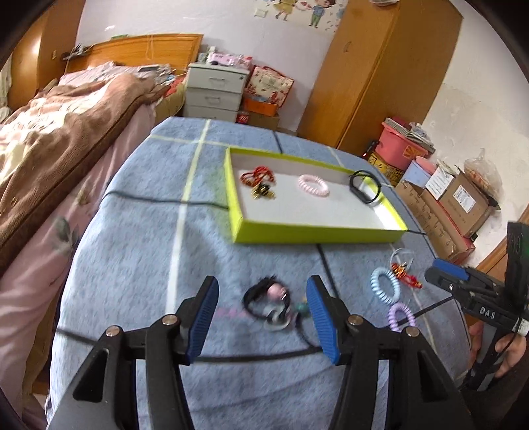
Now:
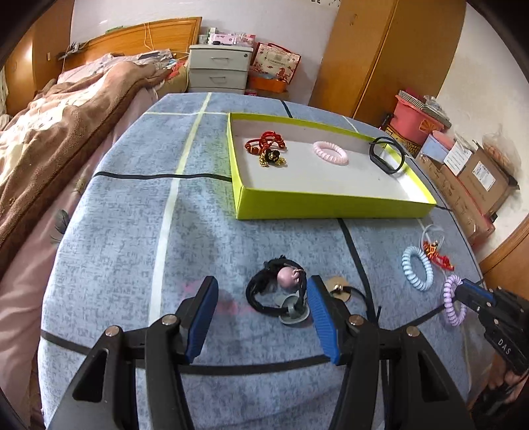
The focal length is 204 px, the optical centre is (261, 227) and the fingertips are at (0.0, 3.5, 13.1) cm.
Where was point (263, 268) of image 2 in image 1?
[257, 283]
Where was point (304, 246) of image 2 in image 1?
[287, 266]
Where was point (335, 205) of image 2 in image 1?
[314, 233]
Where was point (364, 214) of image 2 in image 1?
[340, 240]
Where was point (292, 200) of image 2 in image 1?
[278, 230]
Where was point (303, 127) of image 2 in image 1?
[291, 161]
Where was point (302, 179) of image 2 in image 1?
[288, 210]
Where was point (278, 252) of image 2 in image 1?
[266, 271]
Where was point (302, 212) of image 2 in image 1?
[287, 238]
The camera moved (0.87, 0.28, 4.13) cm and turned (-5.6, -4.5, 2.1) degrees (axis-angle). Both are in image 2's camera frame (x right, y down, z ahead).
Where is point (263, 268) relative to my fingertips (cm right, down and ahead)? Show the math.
In image 1: (257, 283)
Lens distortion: too large to triangulate
Estimated depth ≈ 14.1 cm
Right of the camera = (x - centre x) · depth / focal length = (263 - 261) · 14.1 / 204 = 0.1 cm
Down from the camera = (y - centre y) · depth / focal length = (268 - 227) · 14.1 / 204 = 2.8 cm
Offset = (right, down, depth) - fingertips = (0.1, 2.8, 14.1) - (0.0, 3.5, 13.1) = (0.1, -0.7, 1.0) cm
Would closing now pinch that exact spot? maybe
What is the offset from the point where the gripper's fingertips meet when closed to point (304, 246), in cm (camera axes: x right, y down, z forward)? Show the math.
In image 1: (287, 266)
Lens distortion: small
Without the rotation = (287, 266) rotated by (5.6, 4.5, -2.1) degrees = (304, 245)
Disparity in y = 245 - 246 = -1 px, too small to triangulate
Estimated depth ≈ 16.2 cm
Right of the camera = (x - centre x) · depth / focal length = (304 - 261) · 16.2 / 204 = 3.4 cm
Down from the camera = (y - centre y) · depth / focal length = (246 - 227) · 16.2 / 204 = 1.5 cm
Offset = (right, down, depth) - fingertips = (3.4, 1.5, 16.2) - (0.0, 3.5, 13.1) = (3.4, -2.0, 3.1) cm
Would closing now pinch that exact spot? no
